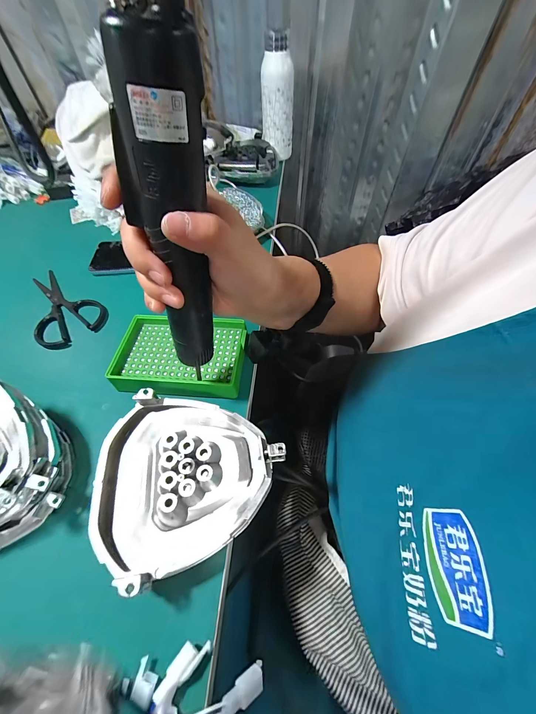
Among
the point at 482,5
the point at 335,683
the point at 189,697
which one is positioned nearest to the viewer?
the point at 189,697

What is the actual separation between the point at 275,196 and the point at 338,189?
35.8cm

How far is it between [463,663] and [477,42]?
1120 mm

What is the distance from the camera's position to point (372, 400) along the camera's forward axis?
257 millimetres

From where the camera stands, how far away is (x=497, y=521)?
152 mm

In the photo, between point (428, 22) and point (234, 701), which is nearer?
point (234, 701)

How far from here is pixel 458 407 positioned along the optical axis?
0.611ft

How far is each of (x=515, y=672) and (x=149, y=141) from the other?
30.1 cm

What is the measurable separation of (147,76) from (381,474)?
291 millimetres

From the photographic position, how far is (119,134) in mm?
124

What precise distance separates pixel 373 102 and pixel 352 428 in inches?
33.57

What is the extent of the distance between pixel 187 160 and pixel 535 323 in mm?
207

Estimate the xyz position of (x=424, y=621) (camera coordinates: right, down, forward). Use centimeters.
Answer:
(10.0, 16.8, 17.3)

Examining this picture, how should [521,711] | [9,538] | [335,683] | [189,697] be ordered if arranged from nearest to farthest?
[521,711]
[189,697]
[9,538]
[335,683]

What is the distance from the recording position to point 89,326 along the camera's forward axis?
14.03 inches

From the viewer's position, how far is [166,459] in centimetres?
22.1

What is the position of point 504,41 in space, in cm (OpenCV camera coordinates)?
(50.0, -66.9, 57.5)

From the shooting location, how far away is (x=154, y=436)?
25.1 cm

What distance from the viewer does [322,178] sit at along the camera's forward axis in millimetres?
803

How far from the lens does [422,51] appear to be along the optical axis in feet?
2.056

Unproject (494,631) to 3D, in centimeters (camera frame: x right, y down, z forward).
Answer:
(11.8, 14.4, 14.2)

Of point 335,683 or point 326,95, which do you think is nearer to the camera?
point 335,683

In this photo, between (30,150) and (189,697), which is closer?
(189,697)
